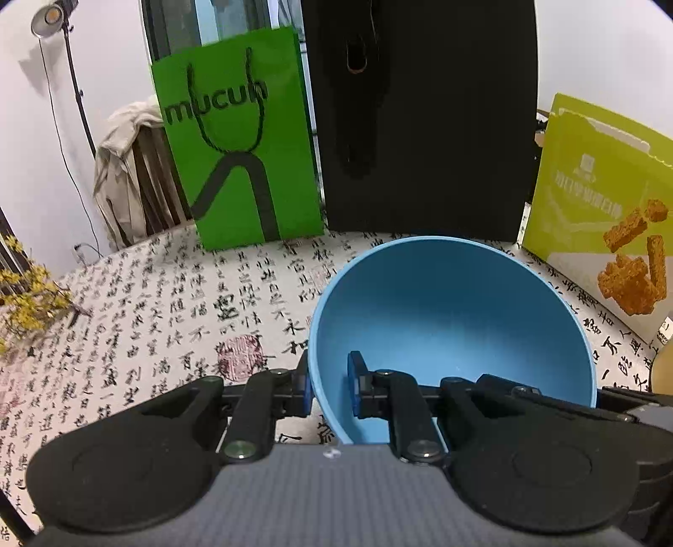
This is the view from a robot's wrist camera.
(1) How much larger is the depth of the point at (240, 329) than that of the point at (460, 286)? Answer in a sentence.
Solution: The extra depth of the point at (240, 329) over the point at (460, 286) is 11.2 centimeters.
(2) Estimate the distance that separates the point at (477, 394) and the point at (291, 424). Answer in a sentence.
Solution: Taking depth into account, the point at (477, 394) and the point at (291, 424) are 17.4 centimeters apart.
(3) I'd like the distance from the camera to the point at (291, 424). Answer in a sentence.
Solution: In this image, the depth of the point at (291, 424) is roughly 22.3 centimeters.
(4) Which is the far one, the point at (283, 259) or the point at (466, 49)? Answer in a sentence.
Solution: Ranking the point at (283, 259) and the point at (466, 49) by depth, the farther comes out as the point at (283, 259).
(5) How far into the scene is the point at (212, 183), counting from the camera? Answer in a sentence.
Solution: The camera's distance to the point at (212, 183) comes out to 36.9 centimeters.
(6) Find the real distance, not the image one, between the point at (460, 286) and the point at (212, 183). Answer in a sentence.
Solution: The estimated distance from the point at (212, 183) to the point at (460, 286) is 32.2 centimeters.
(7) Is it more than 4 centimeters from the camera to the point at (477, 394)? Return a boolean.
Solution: True
